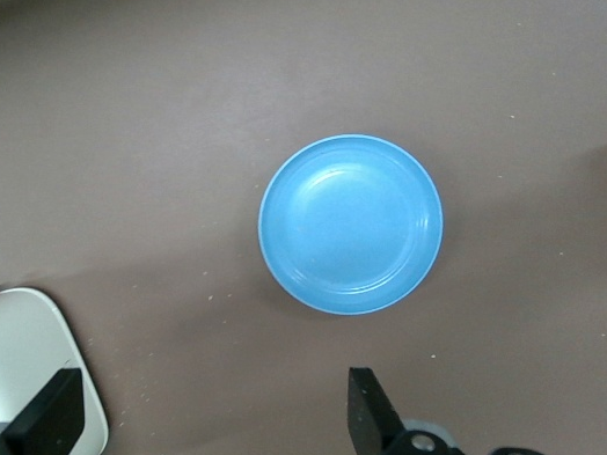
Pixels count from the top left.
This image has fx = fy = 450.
the blue plate width across ... 199mm
